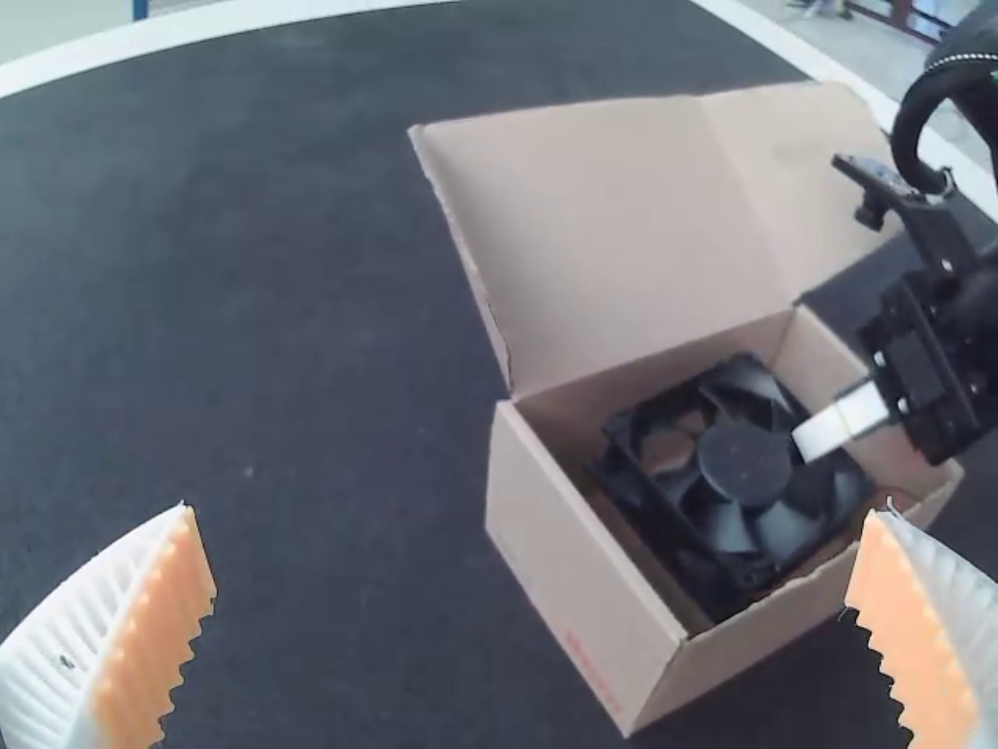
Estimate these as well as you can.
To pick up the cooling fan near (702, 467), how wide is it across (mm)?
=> 95 mm
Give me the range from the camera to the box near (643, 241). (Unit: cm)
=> 39.2 cm
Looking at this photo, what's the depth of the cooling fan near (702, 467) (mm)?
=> 358 mm
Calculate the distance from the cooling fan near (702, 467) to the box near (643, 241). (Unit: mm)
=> 109 mm
